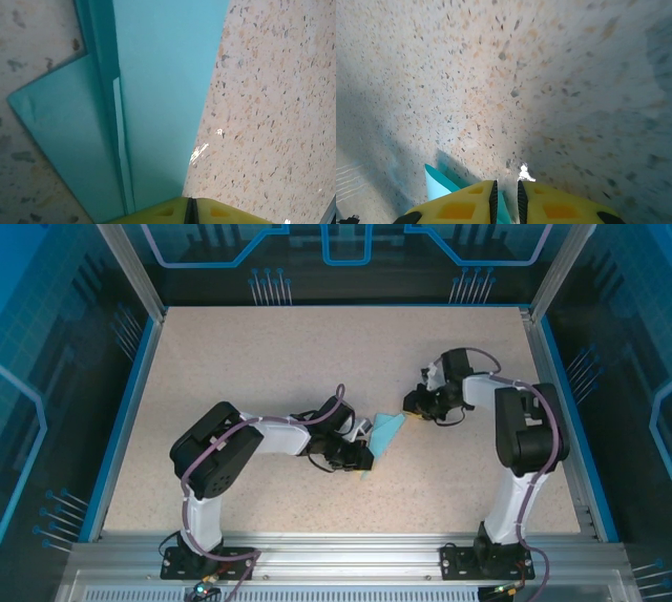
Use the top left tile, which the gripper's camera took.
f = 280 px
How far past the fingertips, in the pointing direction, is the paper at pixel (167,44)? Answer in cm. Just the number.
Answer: 0.9
